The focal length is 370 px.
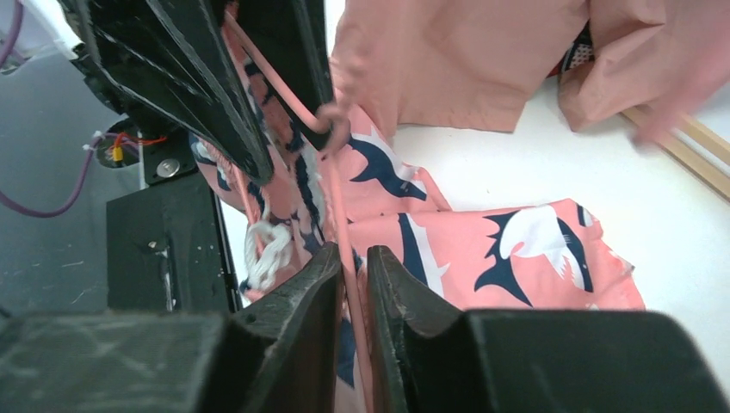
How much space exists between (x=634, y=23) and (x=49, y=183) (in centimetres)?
74.8

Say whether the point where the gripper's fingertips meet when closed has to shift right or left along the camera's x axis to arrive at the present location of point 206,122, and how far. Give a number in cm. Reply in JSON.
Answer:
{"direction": "left", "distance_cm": 6.1}

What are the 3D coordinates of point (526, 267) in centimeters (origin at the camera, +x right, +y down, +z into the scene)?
(15.9, 6.0, 35.9)

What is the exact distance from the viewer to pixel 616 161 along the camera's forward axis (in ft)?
1.427

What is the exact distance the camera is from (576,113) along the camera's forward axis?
1.461 feet

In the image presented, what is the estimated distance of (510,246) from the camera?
365 millimetres

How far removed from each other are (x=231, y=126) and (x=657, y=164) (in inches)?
19.10

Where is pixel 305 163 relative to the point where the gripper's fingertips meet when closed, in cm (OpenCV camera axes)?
(-2.7, -4.0, 4.4)

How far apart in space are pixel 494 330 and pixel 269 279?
156 mm

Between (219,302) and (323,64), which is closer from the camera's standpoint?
(323,64)

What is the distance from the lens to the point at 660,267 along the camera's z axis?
0.373 meters

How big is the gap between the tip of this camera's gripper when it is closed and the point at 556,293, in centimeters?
28.4

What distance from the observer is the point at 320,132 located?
165 mm

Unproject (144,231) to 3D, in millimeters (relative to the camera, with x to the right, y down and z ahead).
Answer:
(-265, 32, 449)

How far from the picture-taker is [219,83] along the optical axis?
13.0 centimetres

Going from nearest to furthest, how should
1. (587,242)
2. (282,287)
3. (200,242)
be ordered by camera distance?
(282,287) → (587,242) → (200,242)

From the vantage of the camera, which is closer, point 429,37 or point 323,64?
point 323,64

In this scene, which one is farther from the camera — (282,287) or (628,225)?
(628,225)

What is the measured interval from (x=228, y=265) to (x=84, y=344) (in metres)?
0.413

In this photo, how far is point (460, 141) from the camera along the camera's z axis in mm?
471

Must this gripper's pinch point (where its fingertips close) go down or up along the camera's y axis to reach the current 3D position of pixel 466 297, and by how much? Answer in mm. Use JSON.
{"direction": "down", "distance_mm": 69}

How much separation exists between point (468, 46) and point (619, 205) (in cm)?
24.3

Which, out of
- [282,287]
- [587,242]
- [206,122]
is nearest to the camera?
[282,287]

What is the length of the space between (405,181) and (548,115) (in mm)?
221

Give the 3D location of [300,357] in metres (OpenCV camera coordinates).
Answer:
(-0.010, 0.025, 0.061)

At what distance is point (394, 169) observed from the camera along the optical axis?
0.413 metres

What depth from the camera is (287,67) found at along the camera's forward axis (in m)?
0.163
